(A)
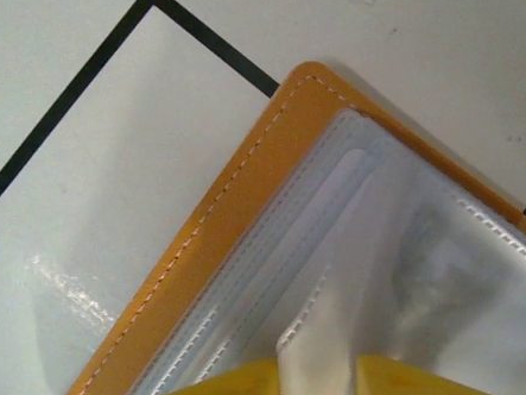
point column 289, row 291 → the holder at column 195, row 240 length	0.025 meters.
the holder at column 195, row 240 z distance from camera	0.108 meters.
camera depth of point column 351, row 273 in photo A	0.092 meters.
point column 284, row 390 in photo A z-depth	0.090 meters.
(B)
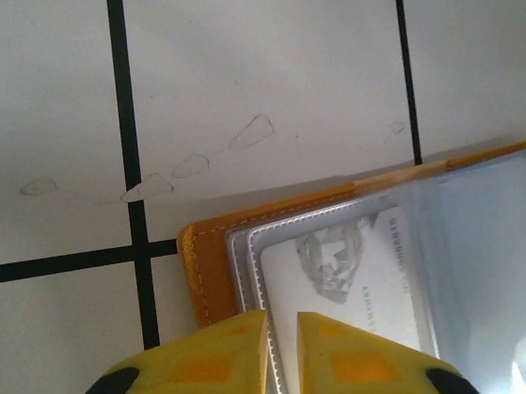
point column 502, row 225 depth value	0.136 meters.
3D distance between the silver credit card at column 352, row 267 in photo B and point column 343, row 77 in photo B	0.063 meters.
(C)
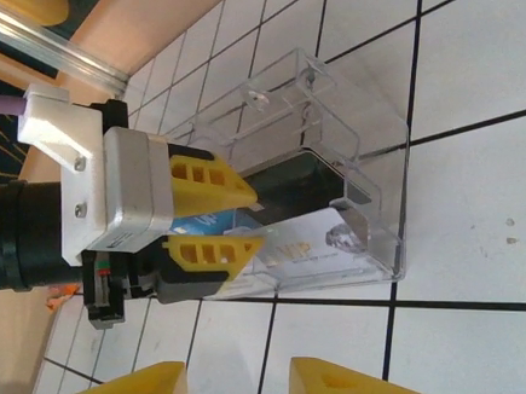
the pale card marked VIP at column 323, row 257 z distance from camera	0.296 meters.
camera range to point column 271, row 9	0.516 meters.
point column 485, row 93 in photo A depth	0.102 meters.
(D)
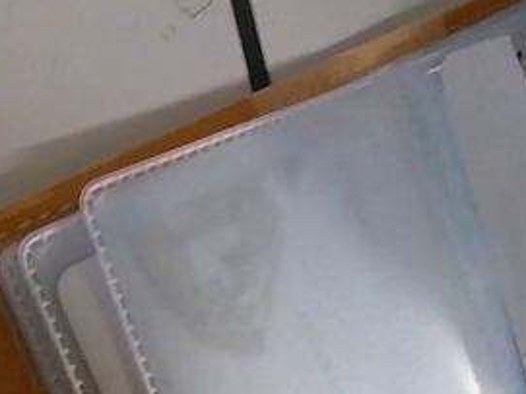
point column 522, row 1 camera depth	0.152 meters.
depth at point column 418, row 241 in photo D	0.125 meters.
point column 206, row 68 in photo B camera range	0.105 meters.
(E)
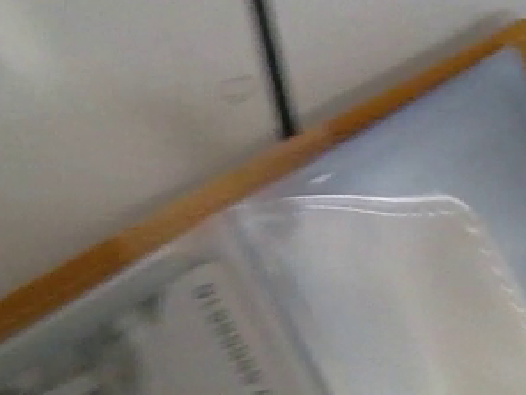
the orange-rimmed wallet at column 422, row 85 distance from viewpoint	0.139 meters.
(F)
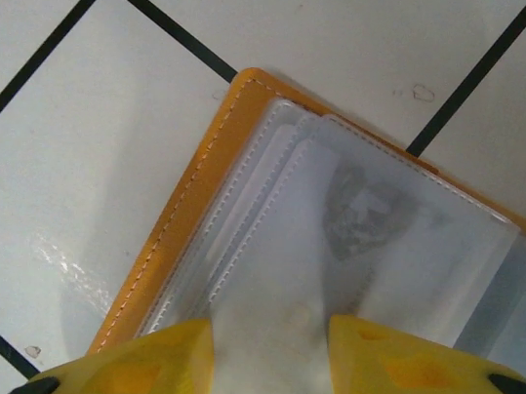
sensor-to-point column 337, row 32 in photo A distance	0.106 meters.
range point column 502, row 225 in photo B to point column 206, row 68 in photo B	0.120 meters.
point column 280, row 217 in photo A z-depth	0.102 meters.
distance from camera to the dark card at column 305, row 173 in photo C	0.270 meters.
